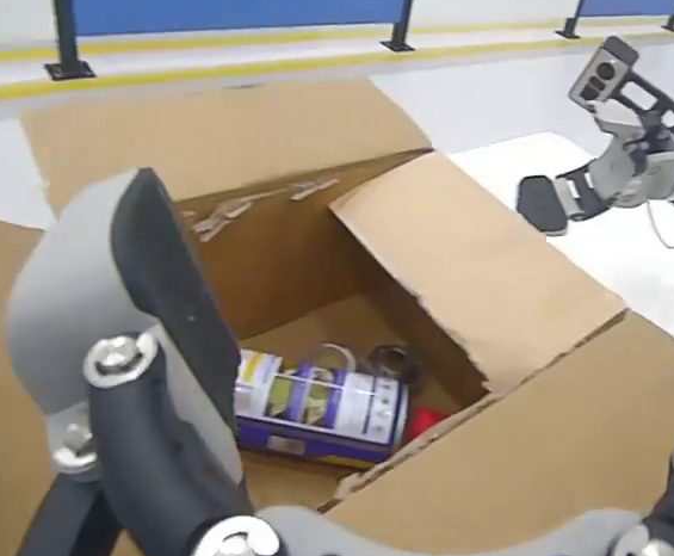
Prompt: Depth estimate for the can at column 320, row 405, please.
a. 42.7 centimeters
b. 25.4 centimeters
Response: a

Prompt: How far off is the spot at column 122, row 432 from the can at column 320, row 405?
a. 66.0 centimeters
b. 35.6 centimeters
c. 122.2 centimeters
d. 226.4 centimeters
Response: b

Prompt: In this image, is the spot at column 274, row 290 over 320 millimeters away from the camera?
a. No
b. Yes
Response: b

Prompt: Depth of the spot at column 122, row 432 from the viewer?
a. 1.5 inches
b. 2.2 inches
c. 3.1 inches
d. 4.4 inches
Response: c

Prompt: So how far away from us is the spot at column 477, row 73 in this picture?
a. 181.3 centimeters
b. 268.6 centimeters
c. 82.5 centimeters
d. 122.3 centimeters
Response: b

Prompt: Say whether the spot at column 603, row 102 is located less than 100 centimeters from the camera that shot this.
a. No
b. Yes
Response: b

